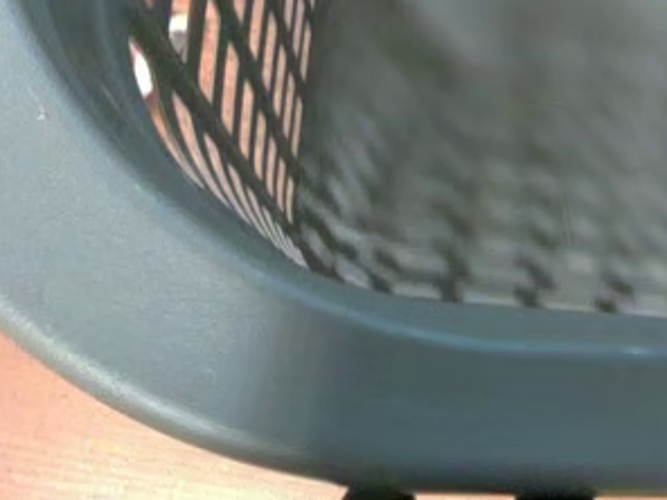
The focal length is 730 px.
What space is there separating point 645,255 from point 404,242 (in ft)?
0.373

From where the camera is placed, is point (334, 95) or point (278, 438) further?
point (334, 95)

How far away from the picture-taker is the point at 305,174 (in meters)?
0.331

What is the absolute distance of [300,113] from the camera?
0.334 metres

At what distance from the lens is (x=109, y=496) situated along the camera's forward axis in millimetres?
329

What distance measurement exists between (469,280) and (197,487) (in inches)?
5.86

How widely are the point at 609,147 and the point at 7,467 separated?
30.4 cm

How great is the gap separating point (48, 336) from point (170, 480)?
0.275m

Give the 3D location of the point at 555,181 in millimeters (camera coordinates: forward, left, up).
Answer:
(335, -105, 32)

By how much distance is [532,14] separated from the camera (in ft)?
1.153

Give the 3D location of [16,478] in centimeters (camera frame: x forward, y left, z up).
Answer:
(32.9, 13.2, -9.6)

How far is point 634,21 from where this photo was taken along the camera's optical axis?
35.2cm

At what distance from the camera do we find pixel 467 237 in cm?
32.9

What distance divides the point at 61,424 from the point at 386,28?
0.756ft

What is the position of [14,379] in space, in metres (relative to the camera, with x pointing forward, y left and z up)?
(0.337, 0.136, -0.056)

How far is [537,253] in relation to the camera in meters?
0.328

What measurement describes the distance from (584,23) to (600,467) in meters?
0.325

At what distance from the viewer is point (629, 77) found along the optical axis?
1.138 feet

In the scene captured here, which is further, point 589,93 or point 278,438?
point 589,93

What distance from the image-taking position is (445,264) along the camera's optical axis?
32.6 cm
